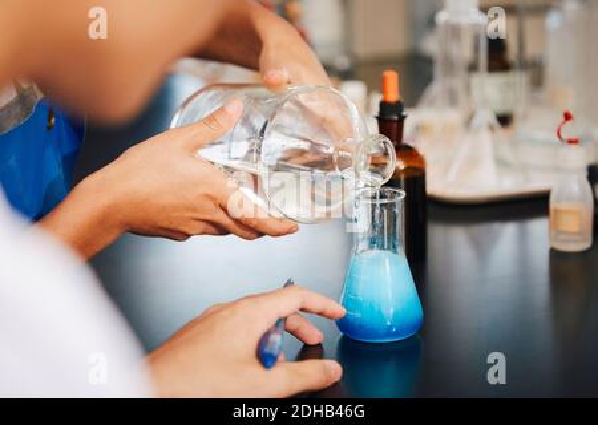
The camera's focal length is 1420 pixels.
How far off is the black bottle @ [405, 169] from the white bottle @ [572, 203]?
The vector from the white bottle @ [572, 203] to the black bottle @ [405, 169] has a length of 0.18 m.
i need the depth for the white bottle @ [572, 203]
The picture puts the white bottle @ [572, 203] at a depth of 1.49 m.
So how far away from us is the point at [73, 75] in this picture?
Relative to the camera, the point at [73, 75] sits at a depth of 1.51 m.
